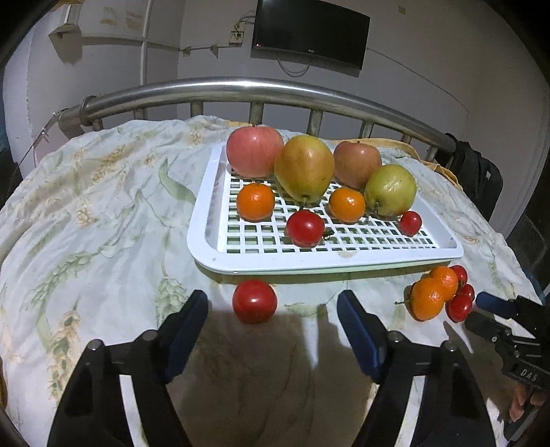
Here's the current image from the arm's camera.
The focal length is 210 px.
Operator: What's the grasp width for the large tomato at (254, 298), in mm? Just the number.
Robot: 30
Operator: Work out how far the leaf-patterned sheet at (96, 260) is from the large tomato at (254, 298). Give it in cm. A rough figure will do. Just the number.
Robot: 15
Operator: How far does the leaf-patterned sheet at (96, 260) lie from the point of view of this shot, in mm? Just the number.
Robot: 144
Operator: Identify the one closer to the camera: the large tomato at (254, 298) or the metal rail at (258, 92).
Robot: large tomato
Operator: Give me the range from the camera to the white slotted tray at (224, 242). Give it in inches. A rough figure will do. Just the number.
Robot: 7
